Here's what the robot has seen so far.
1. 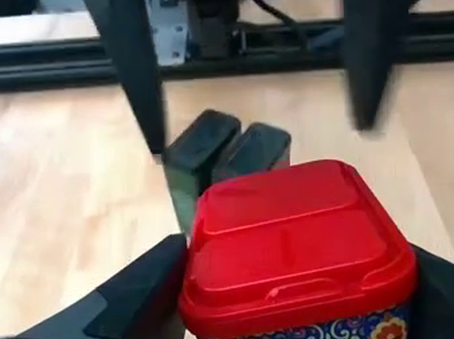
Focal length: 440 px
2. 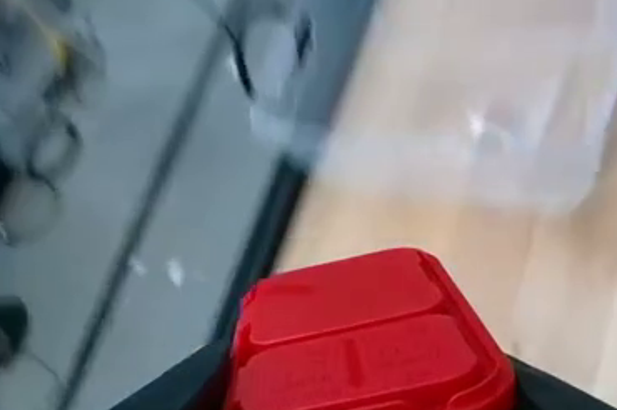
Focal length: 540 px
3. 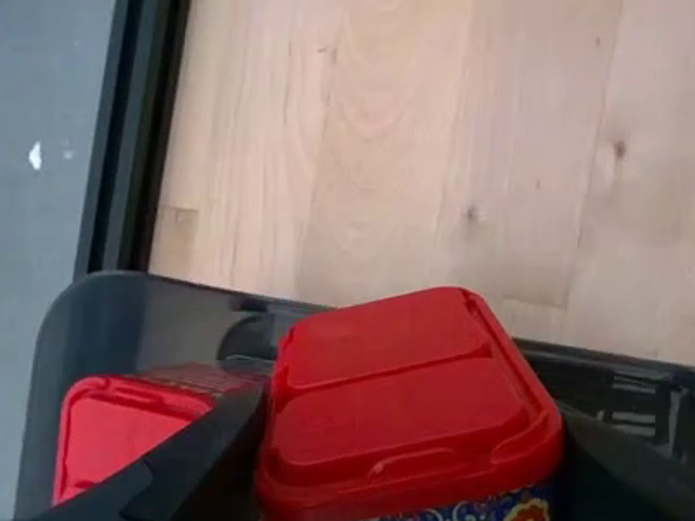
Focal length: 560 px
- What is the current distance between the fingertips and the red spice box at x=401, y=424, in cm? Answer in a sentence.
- The distance separating the red spice box at x=401, y=424 from the fingertips is 2.8 centimeters.
